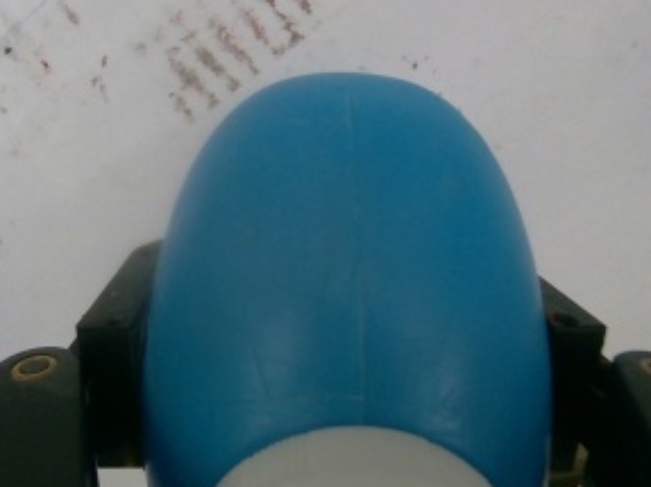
| the blue bottle at pixel (348, 275) depth (from camera) (centimetres) | 6.9 |
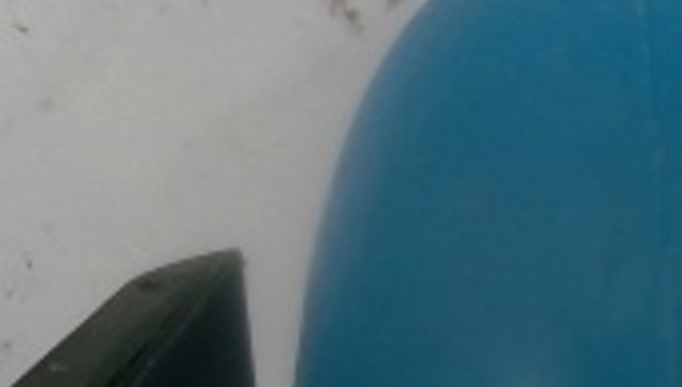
| the bottle at pixel (648, 289) depth (from camera) (centimetres) | 6.5 |
